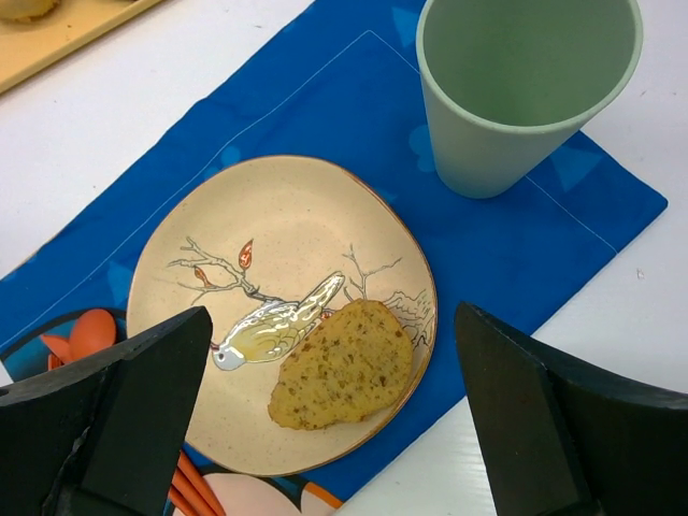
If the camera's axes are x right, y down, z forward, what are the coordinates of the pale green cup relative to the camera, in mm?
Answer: (98, -108, 242)
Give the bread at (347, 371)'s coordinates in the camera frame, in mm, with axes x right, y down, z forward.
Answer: (1, 66, 253)
